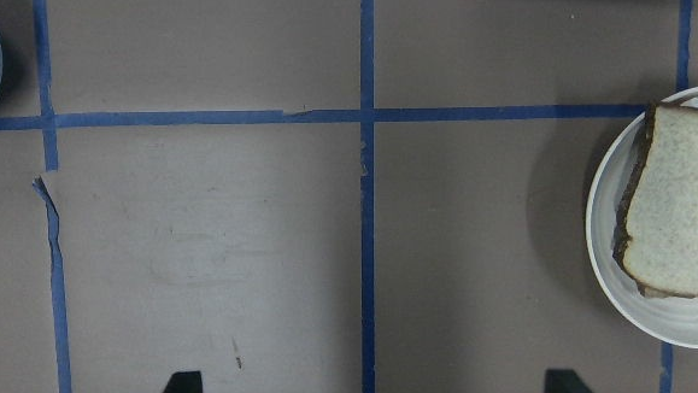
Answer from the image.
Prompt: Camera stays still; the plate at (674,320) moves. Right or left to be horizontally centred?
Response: Left

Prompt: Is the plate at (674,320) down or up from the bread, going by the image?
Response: Down

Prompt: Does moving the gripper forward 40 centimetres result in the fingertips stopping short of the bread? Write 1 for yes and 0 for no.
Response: 0

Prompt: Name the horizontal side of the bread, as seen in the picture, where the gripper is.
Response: Left

